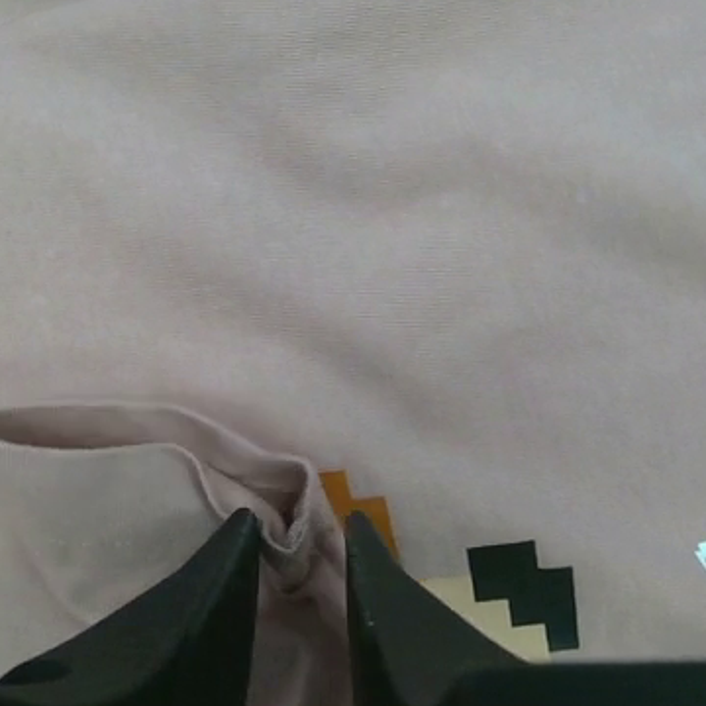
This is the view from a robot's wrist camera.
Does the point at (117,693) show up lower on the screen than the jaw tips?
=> Yes.
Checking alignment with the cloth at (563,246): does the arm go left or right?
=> To reach the cloth at (563,246), the hand has to go right.
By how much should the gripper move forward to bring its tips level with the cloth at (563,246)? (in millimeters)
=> Along the gripper's pointing direction, the cloth at (563,246) lies ahead of the fingertips by 65 millimeters.
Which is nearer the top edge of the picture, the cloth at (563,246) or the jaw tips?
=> The cloth at (563,246) is nearer the top of the picture than the jaw tips.
